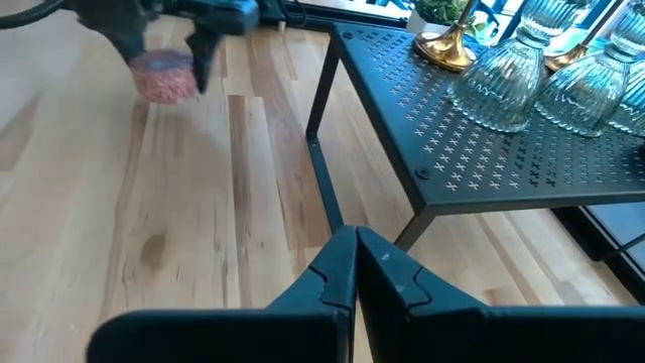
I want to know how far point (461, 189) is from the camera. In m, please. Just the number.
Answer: 0.193
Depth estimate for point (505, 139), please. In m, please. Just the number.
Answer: 0.244
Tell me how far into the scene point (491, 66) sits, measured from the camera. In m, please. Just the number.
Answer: 0.241
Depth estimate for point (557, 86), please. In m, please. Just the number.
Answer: 0.280
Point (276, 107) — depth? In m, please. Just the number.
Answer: 0.428
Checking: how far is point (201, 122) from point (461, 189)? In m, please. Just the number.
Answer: 0.298
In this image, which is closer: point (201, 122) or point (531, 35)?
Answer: point (531, 35)
